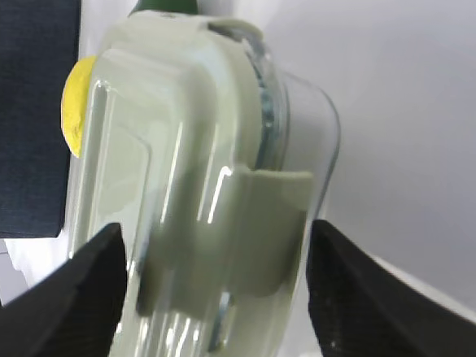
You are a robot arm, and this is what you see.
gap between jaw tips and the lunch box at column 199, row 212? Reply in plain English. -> Something like 0.020m.
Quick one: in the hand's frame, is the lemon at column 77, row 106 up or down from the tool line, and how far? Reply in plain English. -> The lemon at column 77, row 106 is 0.008m up.
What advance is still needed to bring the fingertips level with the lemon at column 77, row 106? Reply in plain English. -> Roughly 0.129m ahead of the tips.
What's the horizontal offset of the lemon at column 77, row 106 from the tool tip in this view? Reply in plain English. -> Close to 0.077m to the left.
